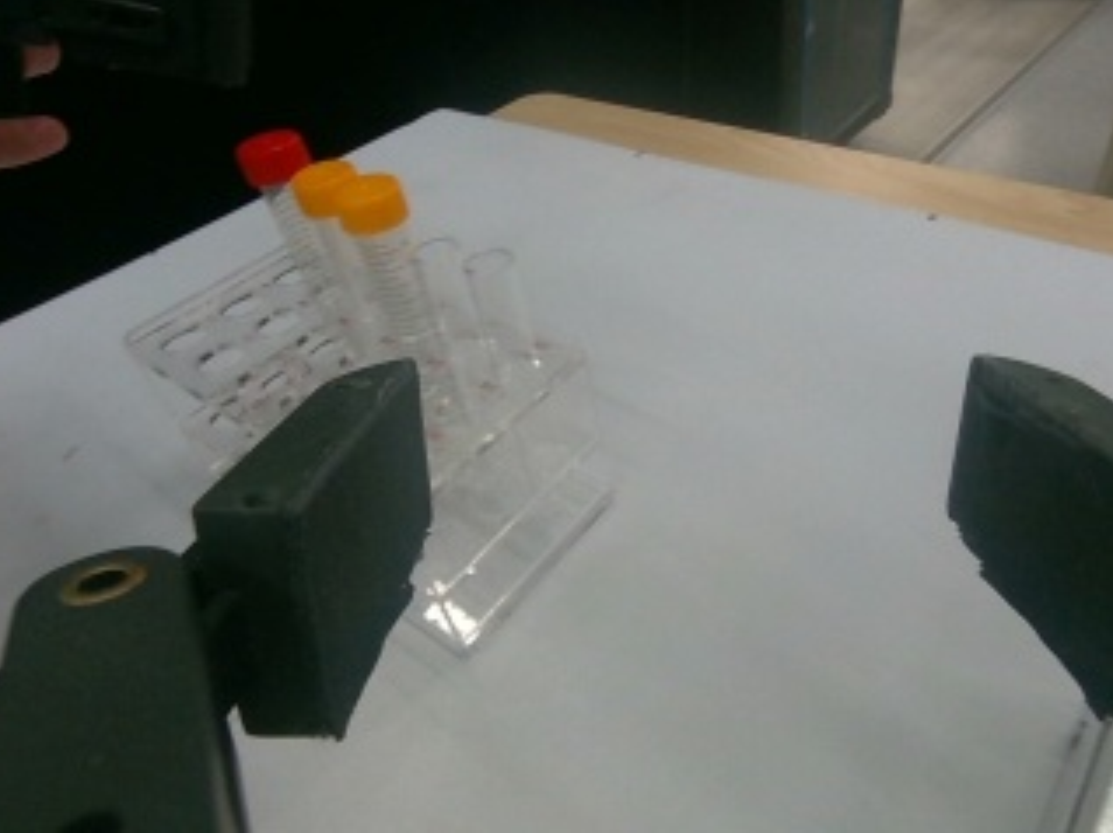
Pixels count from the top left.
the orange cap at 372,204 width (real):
0.8 inches
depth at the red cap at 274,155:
9.7 inches
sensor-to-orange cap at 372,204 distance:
8.9 inches
